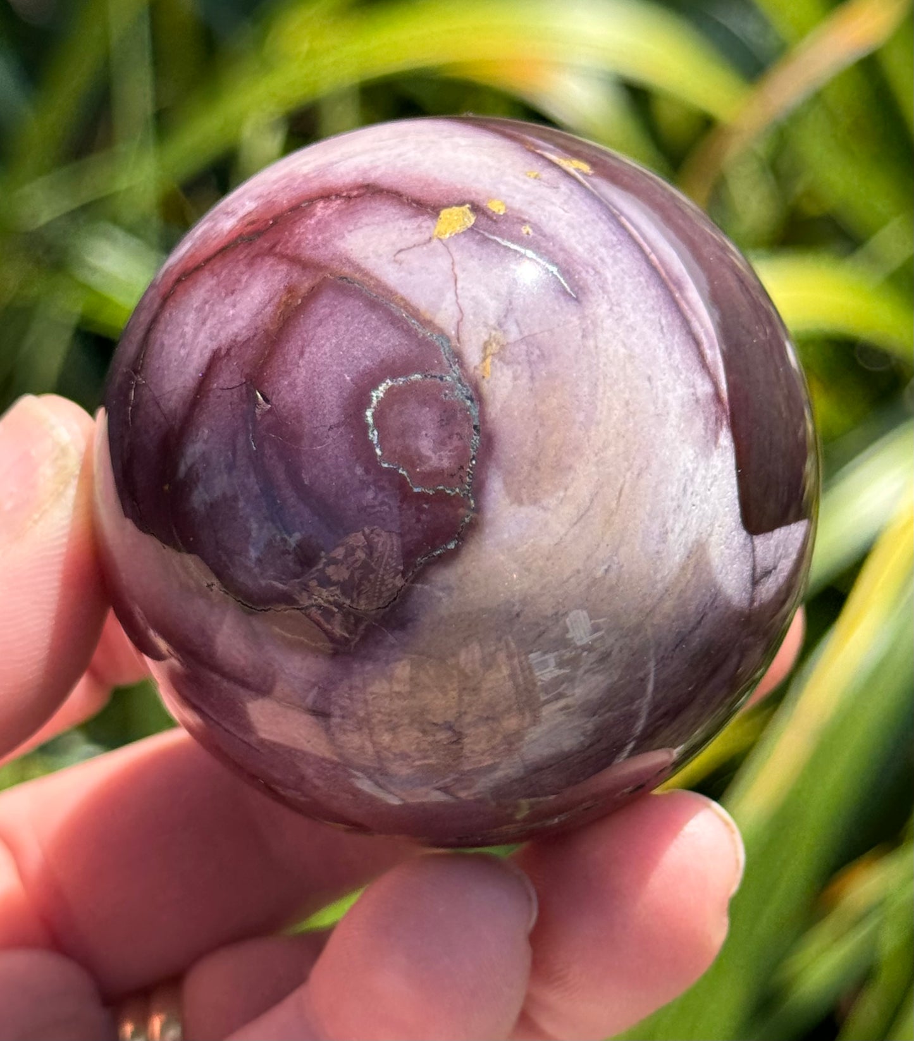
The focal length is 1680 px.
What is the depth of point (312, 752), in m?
0.134
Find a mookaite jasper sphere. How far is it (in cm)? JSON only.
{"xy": [456, 478], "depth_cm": 12.5}
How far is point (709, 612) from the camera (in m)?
0.132
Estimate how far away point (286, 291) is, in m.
0.130
